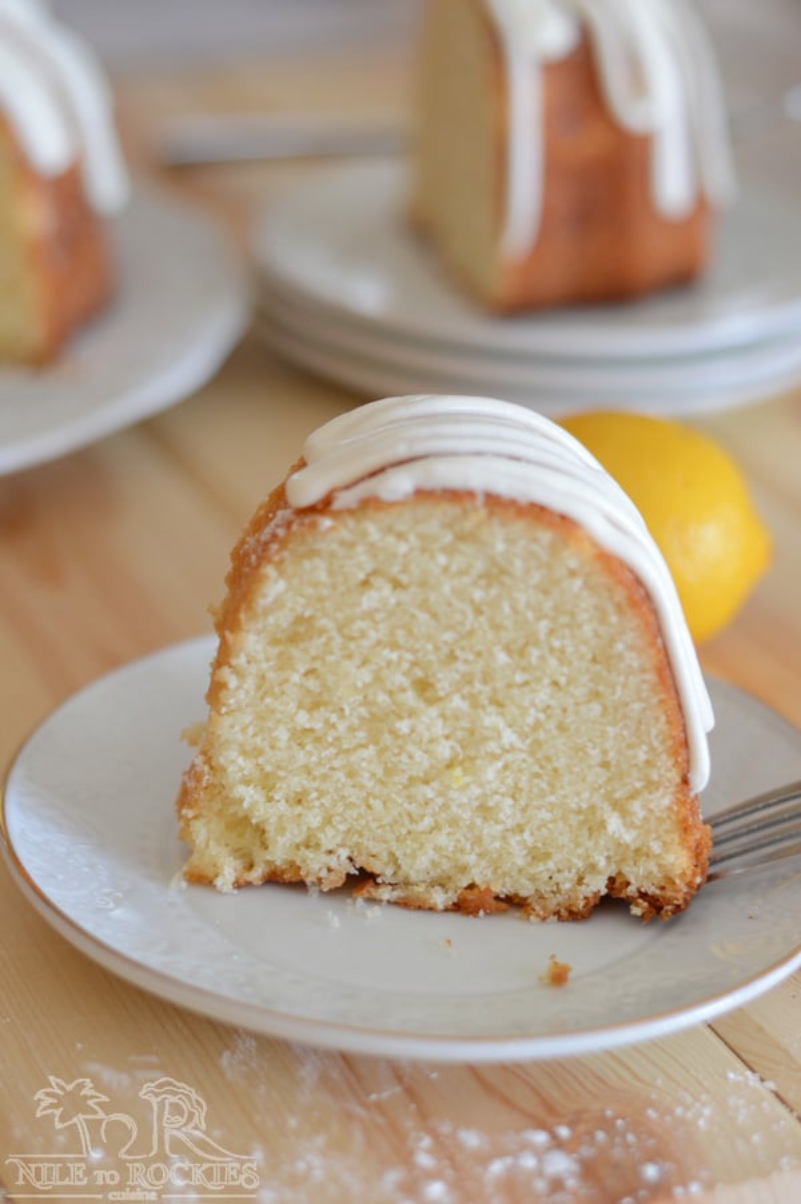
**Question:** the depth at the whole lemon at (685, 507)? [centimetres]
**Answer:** Roughly 53.0 cm from the viewpoint.

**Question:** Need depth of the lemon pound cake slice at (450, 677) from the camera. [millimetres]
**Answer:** Approximately 450 mm.

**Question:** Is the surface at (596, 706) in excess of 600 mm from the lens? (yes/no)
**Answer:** No

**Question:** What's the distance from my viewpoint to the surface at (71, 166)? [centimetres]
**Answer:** I'd say 69.7 cm.

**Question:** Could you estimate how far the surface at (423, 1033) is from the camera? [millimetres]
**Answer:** Approximately 404 mm.

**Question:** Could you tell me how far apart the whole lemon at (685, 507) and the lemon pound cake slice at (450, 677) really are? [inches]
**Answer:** Close to 4.0 in.

